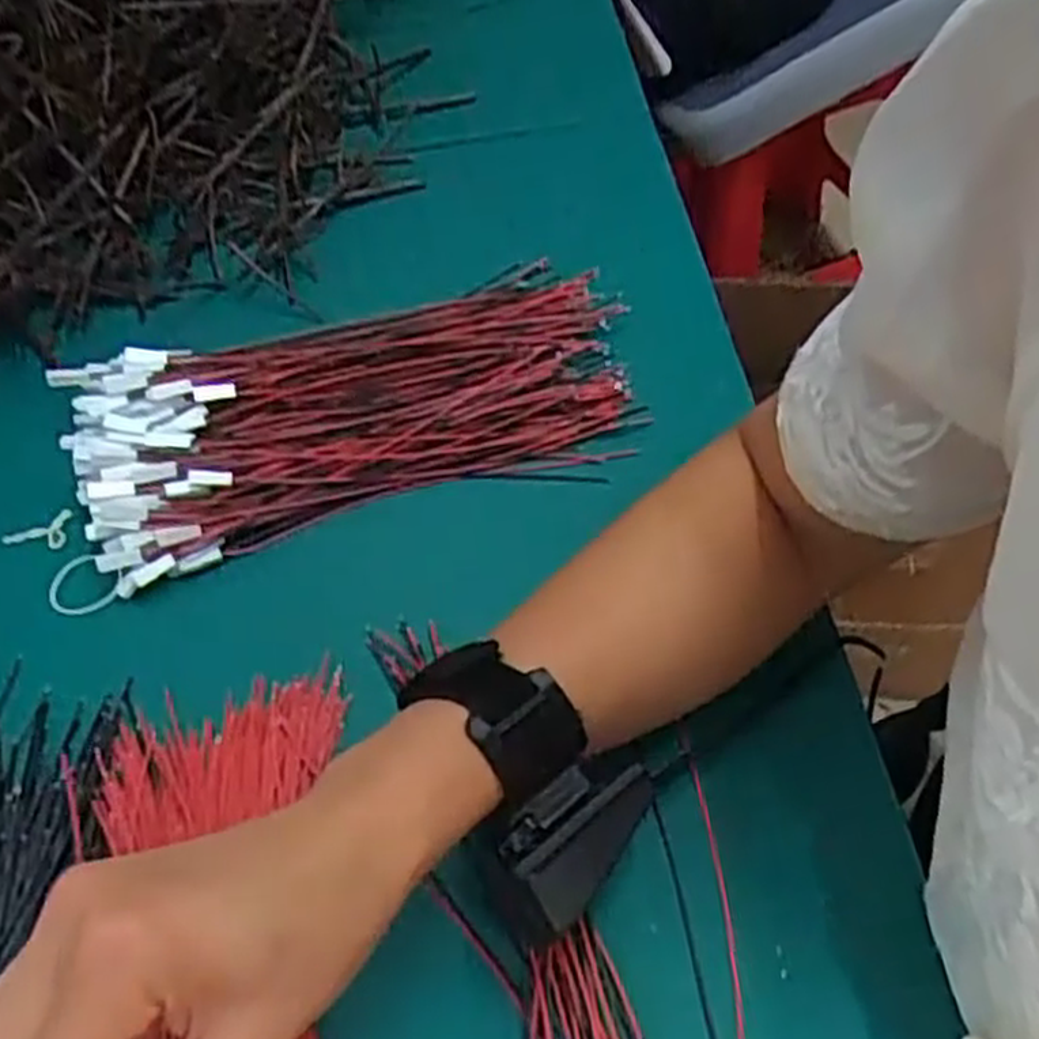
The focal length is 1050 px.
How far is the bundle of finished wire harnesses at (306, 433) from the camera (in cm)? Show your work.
Opposite edges: (71, 467), (623, 305)
True size: about 28.0 cm
Size in pixels = sqrt((623 - 71)^2 + (467 - 305)^2) = 575 px
Depth = focal length * true size / size in pixels = 1050 * 28.0 / 575 = 51.1 cm
